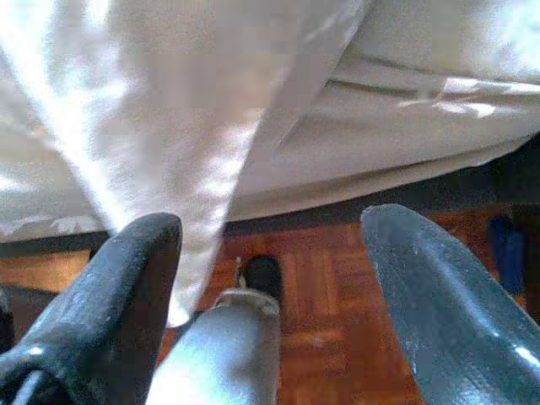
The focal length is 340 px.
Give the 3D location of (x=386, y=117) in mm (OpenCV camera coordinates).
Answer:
(66, -47, 191)

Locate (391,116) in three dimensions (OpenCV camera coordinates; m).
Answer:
(0.068, -0.048, 0.190)

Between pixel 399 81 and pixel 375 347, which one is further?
pixel 375 347

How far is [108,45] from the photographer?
3.73 inches

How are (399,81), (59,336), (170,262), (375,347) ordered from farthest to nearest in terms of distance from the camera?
(375,347) > (399,81) > (170,262) > (59,336)

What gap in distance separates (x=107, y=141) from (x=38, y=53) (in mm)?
29

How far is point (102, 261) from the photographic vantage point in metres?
0.067

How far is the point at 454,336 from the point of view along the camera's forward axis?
5.9 centimetres

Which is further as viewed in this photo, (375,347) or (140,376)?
(375,347)

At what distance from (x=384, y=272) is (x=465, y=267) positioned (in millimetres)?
27

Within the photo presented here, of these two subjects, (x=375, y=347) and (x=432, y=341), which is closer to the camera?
(x=432, y=341)

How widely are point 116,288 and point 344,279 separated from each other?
68.7cm

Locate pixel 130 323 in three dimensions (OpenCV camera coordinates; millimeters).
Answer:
(-26, 23, 62)

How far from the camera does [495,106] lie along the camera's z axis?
0.199m

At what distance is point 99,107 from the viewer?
10.2cm

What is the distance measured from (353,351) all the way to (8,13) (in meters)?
0.752

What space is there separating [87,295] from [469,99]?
8.39 inches

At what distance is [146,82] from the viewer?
0.103m

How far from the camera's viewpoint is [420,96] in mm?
185

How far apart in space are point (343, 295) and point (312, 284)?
0.243 ft

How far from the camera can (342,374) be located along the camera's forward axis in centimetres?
69.8

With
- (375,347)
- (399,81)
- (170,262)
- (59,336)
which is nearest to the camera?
(59,336)

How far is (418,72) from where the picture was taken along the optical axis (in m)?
0.178
